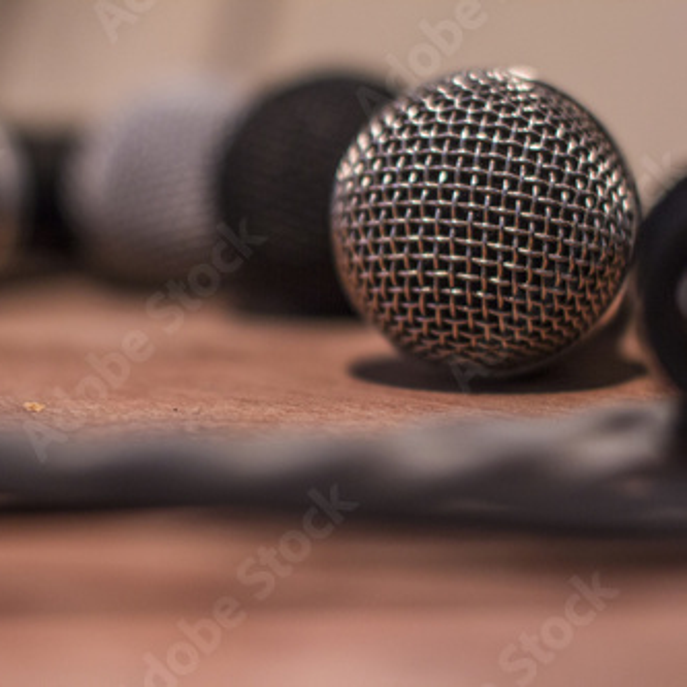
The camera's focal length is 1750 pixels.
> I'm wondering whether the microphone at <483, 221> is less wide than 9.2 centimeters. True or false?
True
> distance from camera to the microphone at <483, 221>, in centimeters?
29.0 centimeters
